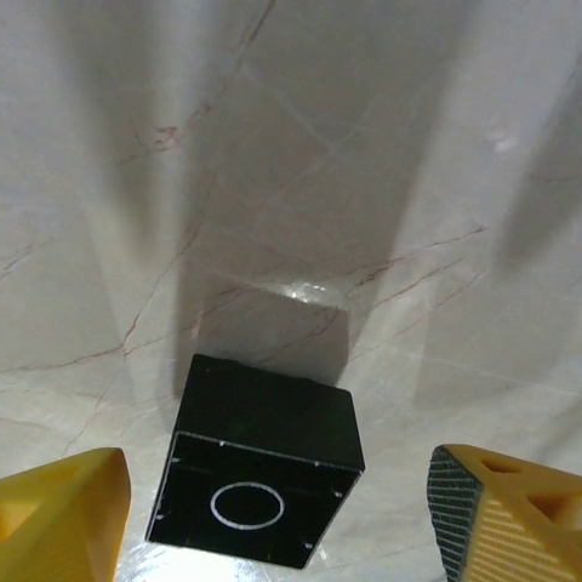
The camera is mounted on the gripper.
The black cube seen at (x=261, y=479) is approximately 3.1 centimeters in width.
